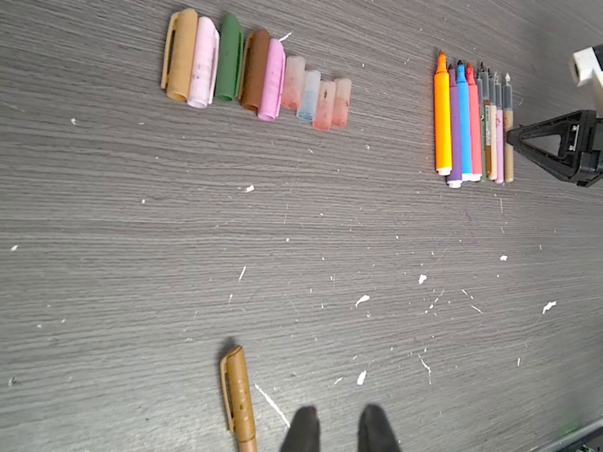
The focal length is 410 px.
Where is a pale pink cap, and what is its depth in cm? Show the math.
Position in the image: (205, 61)
Edges: (198, 108), (210, 19)
Size in pixels = √((210 − 198)² + (108 − 19)²) = 90 px
Physical size ≈ 6.0 cm
Distance = focal length × physical size / size in pixels = 410 × 6.0 / 90 = 27.3 cm
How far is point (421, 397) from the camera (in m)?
0.390
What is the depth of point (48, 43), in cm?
24.1
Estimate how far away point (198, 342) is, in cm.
27.6
